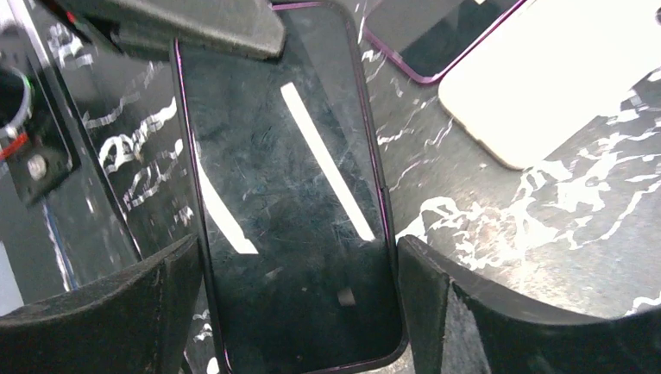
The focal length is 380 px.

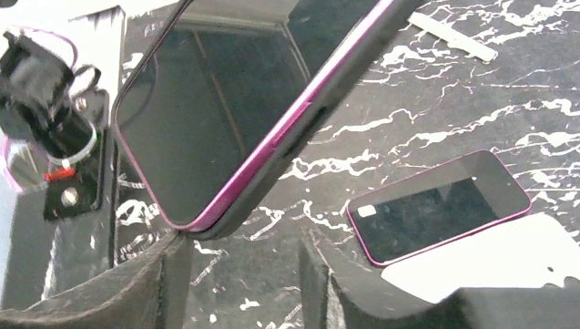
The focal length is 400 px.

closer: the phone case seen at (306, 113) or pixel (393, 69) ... The phone case seen at (306, 113)
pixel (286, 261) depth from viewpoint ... 35.8 centimeters
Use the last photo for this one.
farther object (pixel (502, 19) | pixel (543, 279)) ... Pixel (502, 19)
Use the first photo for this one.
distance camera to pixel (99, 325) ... 7.3 centimeters
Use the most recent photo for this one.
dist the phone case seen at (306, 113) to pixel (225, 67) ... 3.5 centimeters
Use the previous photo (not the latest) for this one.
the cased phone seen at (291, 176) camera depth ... 13.6 centimeters
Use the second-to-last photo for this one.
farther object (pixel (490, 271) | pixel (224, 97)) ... Pixel (490, 271)
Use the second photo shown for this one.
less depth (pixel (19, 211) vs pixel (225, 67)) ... Pixel (225, 67)
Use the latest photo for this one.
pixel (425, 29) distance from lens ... 49.1 centimeters
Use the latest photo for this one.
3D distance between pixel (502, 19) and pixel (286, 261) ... 38.1 centimeters
